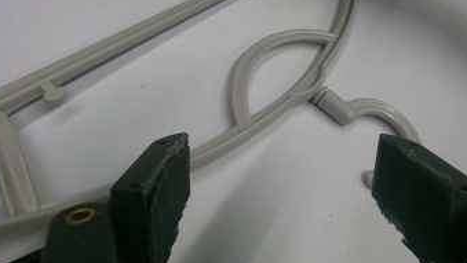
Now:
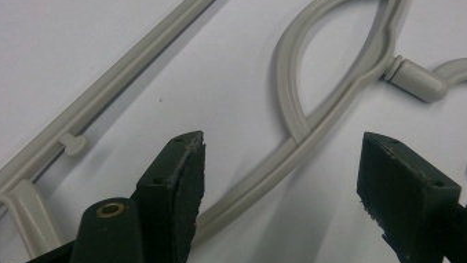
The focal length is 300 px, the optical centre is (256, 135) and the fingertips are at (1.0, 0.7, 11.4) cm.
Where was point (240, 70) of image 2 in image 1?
[204, 72]
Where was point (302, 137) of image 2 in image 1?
[245, 127]
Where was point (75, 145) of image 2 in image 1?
[54, 93]
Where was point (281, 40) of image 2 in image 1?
[239, 59]
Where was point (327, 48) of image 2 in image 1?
[274, 71]
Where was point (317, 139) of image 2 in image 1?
[256, 130]
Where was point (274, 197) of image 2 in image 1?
[214, 169]
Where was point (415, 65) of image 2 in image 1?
[335, 95]
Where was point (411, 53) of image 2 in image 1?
[334, 87]
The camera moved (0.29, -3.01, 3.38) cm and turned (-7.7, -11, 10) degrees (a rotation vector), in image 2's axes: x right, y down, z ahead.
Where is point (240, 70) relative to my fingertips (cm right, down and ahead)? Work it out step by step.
Match in image 1: (204, 72)
Lens distortion: small
Corrected for the turn = (204, 72) rotated by (7.7, 11, -10) degrees = (247, 35)
Parallax in y = 35 - 70 = -35 px
Pixels from centre = 35 - 135 = -100 px
Depth = (focal length * move down - pixels from centre * move ahead) / parallax = (300 * (-3.01) - (-100) * 3.38) / (-35) = (-903 - (-338)) / (-35) = -565 / (-35) = 16.1 cm
Right of the camera = (x - centre x) * depth / focal length = (240 - 256) * 16.1 / 300 = -0.9 cm
Down from the camera = (y - centre y) * depth / focal length = (70 - 135) * 16.1 / 300 = -3.5 cm
Offset = (right, down, depth) - fingertips = (-0.9, -3.5, 16.1) - (1.0, 0.7, 11.4) = (-1.9, -4.2, 4.7) cm
Would the fingertips close on that exact spot? no
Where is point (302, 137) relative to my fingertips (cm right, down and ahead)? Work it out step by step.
Match in image 1: (245, 127)
Lens distortion: small
Corrected for the turn = (245, 127) rotated by (7.7, 11, -10) degrees = (298, 83)
Parallax in y = 83 - 137 = -54 px
Pixels from centre = 83 - 135 = -52 px
Depth = (focal length * move down - pixels from centre * move ahead) / parallax = (300 * (-3.01) - (-52) * 3.38) / (-54) = (-903 - (-175.76)) / (-54) = -727.24 / (-54) = 13.5 cm
Right of the camera = (x - centre x) * depth / focal length = (302 - 256) * 13.5 / 300 = 2.1 cm
Down from the camera = (y - centre y) * depth / focal length = (137 - 135) * 13.5 / 300 = 0.1 cm
Offset = (right, down, depth) - fingertips = (2.1, 0.1, 13.5) - (1.0, 0.7, 11.4) = (1.1, -0.6, 2.1) cm
Would the fingertips close on that exact spot? no
